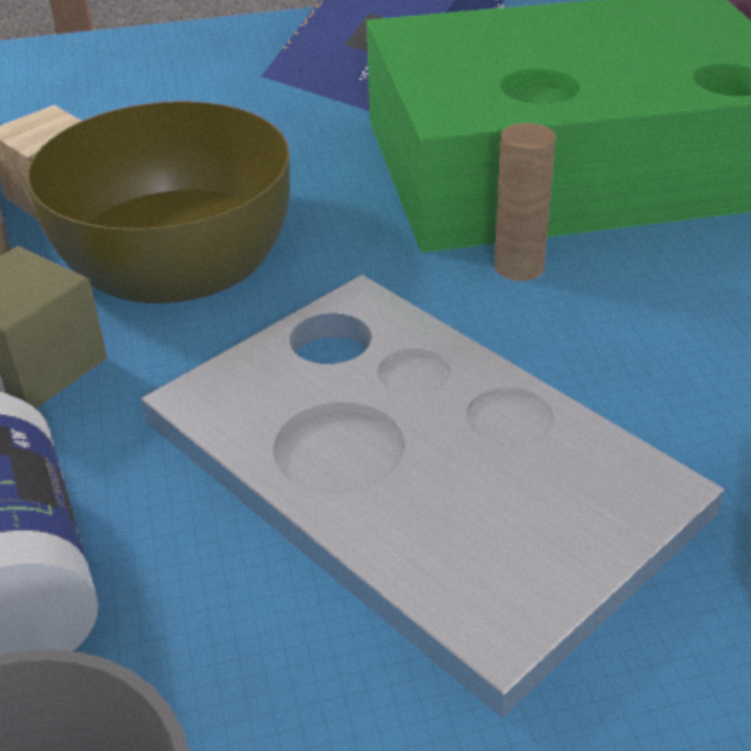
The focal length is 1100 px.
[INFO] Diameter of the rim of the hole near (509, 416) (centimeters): 3.6
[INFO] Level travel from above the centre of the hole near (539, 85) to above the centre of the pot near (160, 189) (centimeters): 19.9
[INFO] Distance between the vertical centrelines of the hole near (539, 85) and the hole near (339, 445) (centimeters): 23.7
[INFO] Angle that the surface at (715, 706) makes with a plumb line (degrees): 90
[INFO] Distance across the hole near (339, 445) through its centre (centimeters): 5.3
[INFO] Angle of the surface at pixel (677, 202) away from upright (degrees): 0
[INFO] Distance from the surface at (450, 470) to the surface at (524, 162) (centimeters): 16.2
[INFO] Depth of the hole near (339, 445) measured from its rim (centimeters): 0.6
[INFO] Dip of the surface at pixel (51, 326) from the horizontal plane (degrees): 90
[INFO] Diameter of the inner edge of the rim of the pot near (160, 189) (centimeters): 12.6
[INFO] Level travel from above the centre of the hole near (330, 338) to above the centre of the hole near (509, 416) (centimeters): 9.4
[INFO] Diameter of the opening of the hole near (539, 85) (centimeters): 4.2
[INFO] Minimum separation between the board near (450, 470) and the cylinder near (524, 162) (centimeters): 6.2
